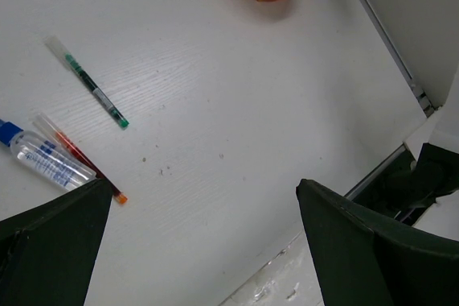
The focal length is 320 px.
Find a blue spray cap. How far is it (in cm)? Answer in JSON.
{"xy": [6, 130], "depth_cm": 32.4}
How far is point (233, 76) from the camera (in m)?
0.485
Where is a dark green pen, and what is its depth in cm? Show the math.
Position in the image: (54, 43)
Edges: (48, 38), (127, 127)
Size in pixels = √((127 − 48)² + (127 − 38)²) = 119 px
True size ≈ 14.4 cm
Distance = focal length × true size ÷ size in pixels = 320 × 14.4 ÷ 119 = 38.7 cm
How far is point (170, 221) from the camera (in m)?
0.396
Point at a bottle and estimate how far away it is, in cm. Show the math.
Position in the image: (35, 152)
Edges: (26, 166), (42, 138)
Size in pixels = √((42 − 26)² + (166 − 138)²) = 32 px
True size ≈ 3.4 cm
Distance = focal length × true size ÷ size in pixels = 320 × 3.4 ÷ 32 = 34.0 cm
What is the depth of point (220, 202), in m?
0.430
